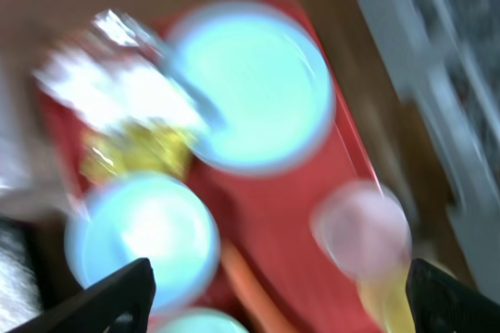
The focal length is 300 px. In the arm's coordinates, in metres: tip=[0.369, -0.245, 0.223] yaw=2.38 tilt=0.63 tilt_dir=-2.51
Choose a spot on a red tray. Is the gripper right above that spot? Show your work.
Red tray: pixel (260, 207)
Going straight down, the gripper lands at: (253, 233)
Error right in the picture: about 0.008 m
Error up in the picture: about 0.028 m
Picture right, in the arm's axes = (cos(yaw), sin(yaw)) = (cos(2.38), sin(2.38)) = (-0.724, 0.690)
Picture up, in the arm's axes = (-sin(yaw), cos(yaw)) = (-0.690, -0.724)
Move = error right * picture right + error up * picture up = 0.008 * (-0.724, 0.690) + 0.028 * (-0.690, -0.724) = (-0.025, -0.015) m
New position = tip + move = (0.369, -0.245) + (-0.025, -0.015) = (0.344, -0.260) m
Length of the move = sqrt((-0.025)^2 + (-0.015)^2) = 0.029 m
Lined up (within 0.02 m)? 0.029 >= 0.02, so no
